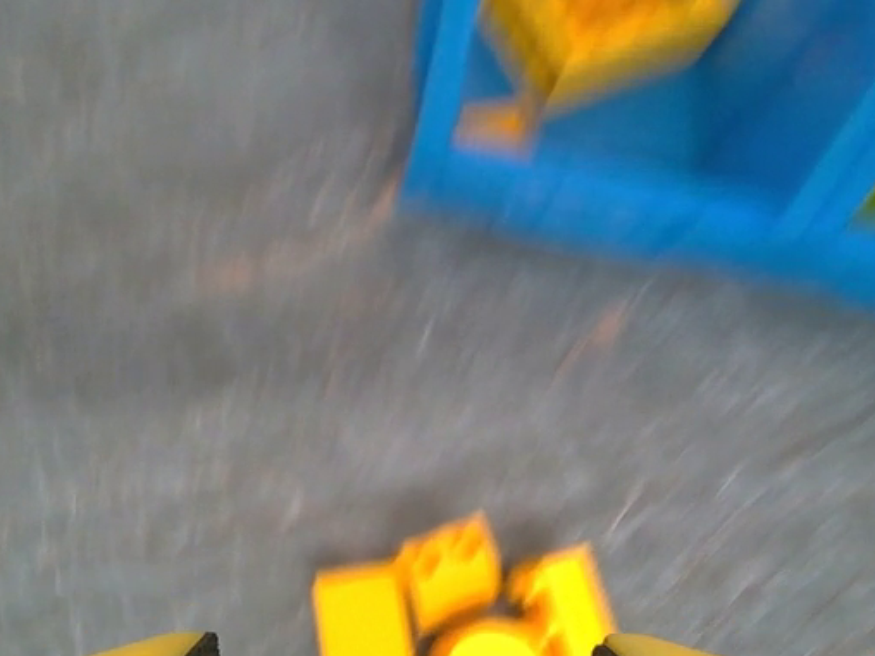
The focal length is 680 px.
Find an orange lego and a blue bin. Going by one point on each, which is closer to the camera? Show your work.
Orange lego: pixel (364, 636), depth ≈ 24.2 cm
Blue bin: pixel (739, 162), depth ≈ 28.6 cm
Compare the depths: 24.2 < 28.6
Closer: orange lego
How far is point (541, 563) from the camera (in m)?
0.242
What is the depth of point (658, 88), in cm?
32.8
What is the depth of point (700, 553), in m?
0.283
